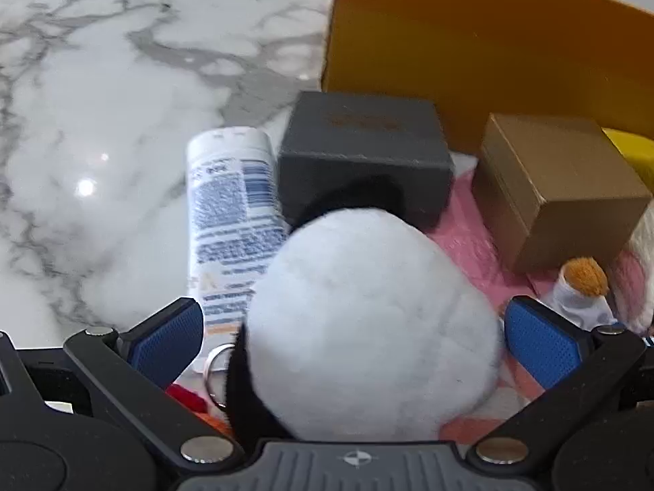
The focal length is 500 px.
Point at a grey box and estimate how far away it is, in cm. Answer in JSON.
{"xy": [364, 143], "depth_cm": 21.3}
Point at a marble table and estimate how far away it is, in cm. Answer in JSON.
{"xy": [51, 110], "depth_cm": 27.5}
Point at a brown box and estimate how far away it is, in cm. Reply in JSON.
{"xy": [556, 184], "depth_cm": 18.3}
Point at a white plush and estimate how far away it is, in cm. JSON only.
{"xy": [368, 334], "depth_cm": 13.7}
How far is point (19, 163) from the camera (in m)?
0.244
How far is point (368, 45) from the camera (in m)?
0.246
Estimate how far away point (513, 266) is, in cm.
20.0
